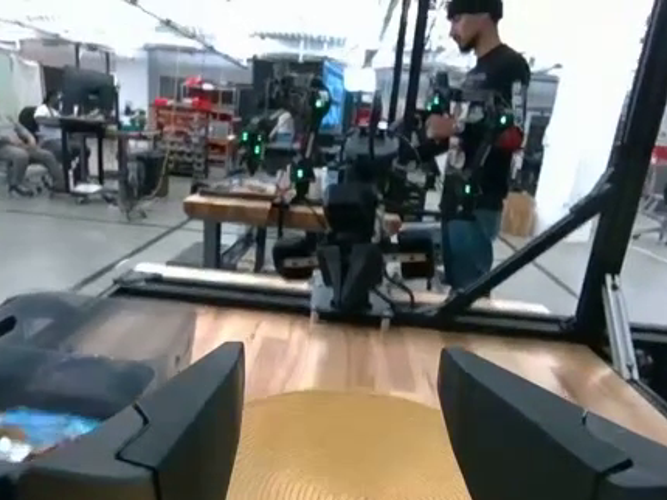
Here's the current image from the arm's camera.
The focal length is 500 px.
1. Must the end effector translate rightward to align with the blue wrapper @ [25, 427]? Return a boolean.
false
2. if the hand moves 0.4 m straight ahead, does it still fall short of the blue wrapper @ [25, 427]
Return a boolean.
false
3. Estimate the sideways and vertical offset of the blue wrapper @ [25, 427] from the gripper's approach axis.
0.229 m to the left, 0.181 m down
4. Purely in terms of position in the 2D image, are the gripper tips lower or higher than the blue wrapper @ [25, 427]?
higher
